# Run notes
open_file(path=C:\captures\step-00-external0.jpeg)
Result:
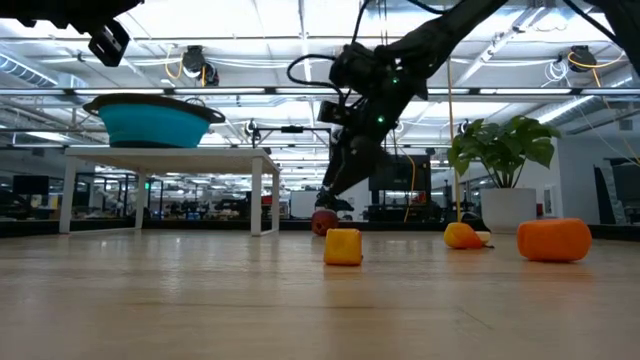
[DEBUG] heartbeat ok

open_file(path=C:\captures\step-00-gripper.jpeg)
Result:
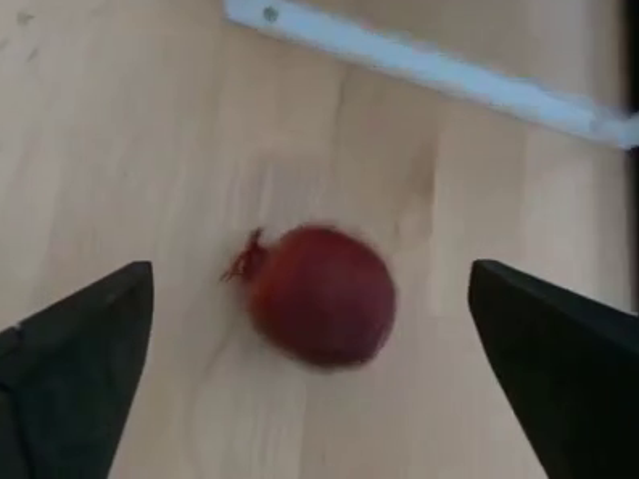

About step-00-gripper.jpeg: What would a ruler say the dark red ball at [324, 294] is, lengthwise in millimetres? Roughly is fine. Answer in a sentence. The longest side of the dark red ball at [324, 294] is approximately 54 millimeters.
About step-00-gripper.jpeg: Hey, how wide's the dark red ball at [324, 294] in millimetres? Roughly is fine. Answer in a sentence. To fit around the dark red ball at [324, 294], the fingers should spread 38 millimeters.
